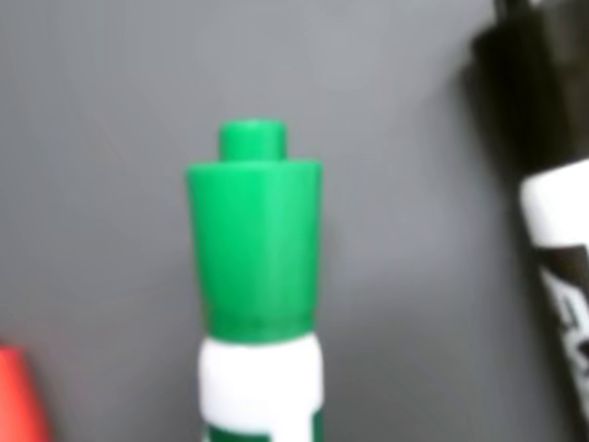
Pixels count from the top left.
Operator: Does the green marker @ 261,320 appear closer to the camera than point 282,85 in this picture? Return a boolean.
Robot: true
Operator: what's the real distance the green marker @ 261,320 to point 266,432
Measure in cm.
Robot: approx. 1.5 cm
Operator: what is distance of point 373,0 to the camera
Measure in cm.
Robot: approx. 9.6 cm
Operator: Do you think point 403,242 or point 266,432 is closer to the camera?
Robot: point 266,432
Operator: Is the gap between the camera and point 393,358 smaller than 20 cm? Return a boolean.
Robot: true
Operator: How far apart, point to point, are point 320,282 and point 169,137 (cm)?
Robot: approx. 4.4 cm
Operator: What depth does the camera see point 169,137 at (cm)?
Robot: approx. 10.6 cm
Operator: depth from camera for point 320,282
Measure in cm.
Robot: approx. 10.3 cm
